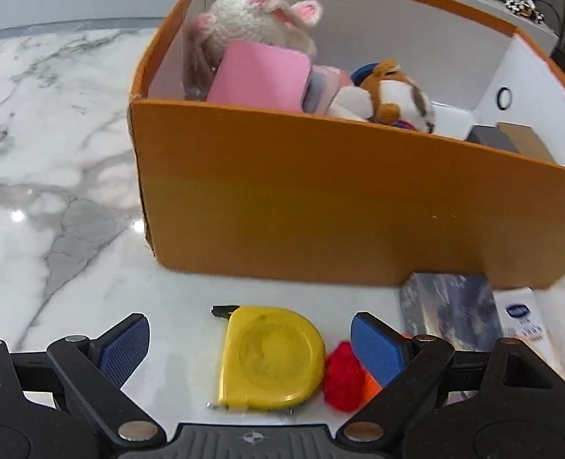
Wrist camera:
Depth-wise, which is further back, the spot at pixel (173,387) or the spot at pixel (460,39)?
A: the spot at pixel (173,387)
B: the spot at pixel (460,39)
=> B: the spot at pixel (460,39)
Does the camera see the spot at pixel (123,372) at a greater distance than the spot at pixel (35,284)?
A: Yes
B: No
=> B: No
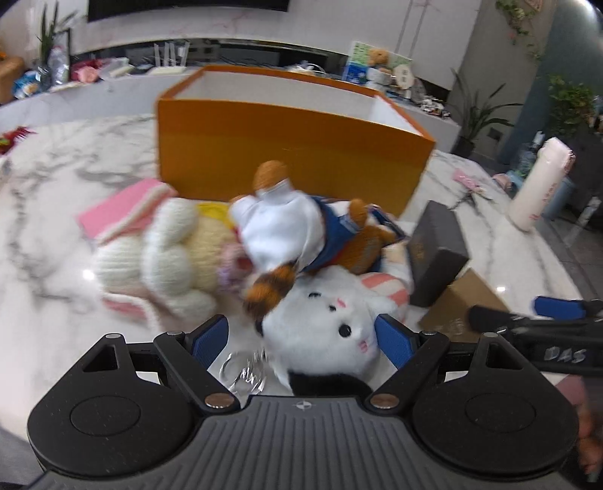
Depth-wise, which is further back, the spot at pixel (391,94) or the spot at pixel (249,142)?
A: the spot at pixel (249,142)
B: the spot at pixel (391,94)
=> B: the spot at pixel (391,94)
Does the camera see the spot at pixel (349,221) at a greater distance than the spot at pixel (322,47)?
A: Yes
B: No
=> B: No
